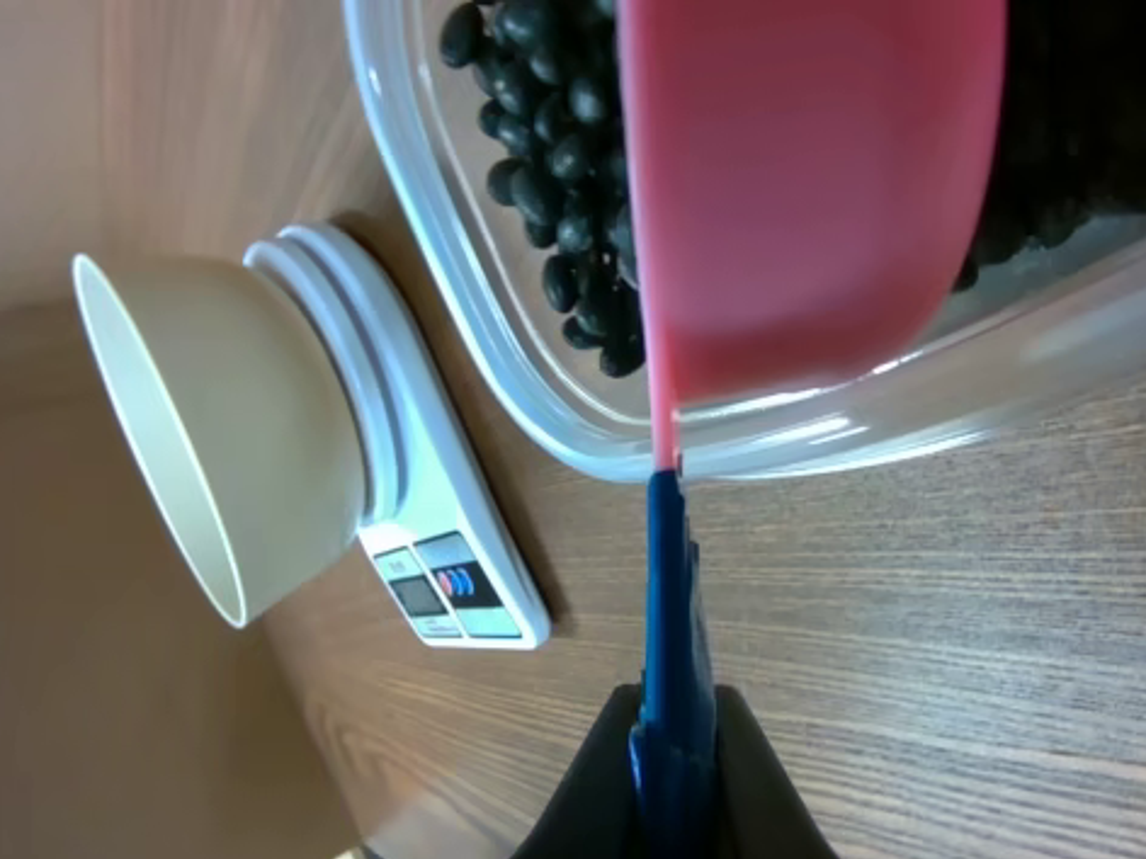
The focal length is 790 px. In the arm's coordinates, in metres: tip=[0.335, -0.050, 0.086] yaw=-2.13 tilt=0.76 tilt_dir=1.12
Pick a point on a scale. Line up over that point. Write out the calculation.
Scale: pixel (433, 535)
Where the gripper would land: (1025, 437)
Gap right in the image ≈ -0.238 m
Gap up in the image ≈ -0.136 m
Image right, in the arm's axes = (cos(yaw), sin(yaw)) = (cos(-2.13), sin(-2.13)) = (-0.531, -0.848)
Image up, in the arm's axes = (-sin(yaw), cos(yaw)) = (0.848, -0.531)
Move = gap right × image right + gap up × image up = -0.238 × (-0.531, -0.848) + (-0.136) × (0.848, -0.531) = (0.011, 0.274) m
Target = tip + move = (0.335, -0.050) + (0.011, 0.274) = (0.346, 0.224) m
Distance to move = √(0.011² + 0.274²) = 0.274 m
Already lined up (within 0.02 m)? 0.274 ≥ 0.02, so no
